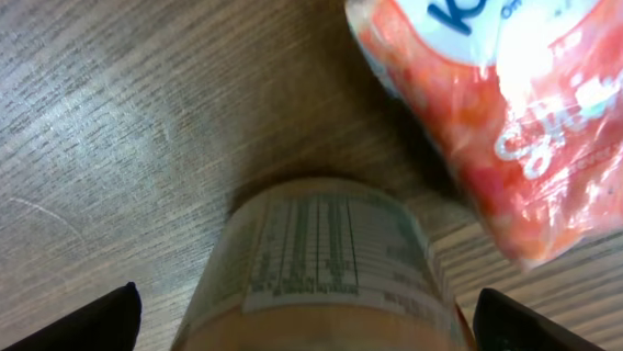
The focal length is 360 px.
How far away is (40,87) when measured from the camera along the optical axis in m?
0.093

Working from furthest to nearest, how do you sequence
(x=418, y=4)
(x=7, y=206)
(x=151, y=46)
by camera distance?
(x=7, y=206), (x=151, y=46), (x=418, y=4)

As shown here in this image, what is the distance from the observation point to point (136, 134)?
0.325 ft

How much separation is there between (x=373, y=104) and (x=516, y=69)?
1.44 inches

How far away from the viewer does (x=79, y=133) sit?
0.326 ft

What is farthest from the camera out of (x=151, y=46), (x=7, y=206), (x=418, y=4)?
(x=7, y=206)

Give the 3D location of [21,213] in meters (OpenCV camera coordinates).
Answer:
(-0.093, 0.012, 0.112)

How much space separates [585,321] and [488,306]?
0.226ft

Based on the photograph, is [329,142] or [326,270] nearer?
[326,270]

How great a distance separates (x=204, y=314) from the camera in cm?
6.7

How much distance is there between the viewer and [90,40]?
88 millimetres

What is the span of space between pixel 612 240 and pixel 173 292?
14.6 cm

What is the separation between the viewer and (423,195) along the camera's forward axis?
106mm

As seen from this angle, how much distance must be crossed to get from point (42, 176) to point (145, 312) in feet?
0.196

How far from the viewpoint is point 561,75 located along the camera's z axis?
0.065m

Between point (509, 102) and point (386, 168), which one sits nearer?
point (509, 102)

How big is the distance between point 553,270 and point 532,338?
0.058 m

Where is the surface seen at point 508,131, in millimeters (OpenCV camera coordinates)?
(38, -9, 69)

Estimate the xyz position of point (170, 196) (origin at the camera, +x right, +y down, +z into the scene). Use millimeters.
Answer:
(-43, 7, 108)

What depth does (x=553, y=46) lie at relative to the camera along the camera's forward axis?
6.2cm

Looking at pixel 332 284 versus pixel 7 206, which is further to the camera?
pixel 7 206

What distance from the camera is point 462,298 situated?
0.408 ft

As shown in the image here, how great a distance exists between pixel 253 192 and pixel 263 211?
0.015 meters
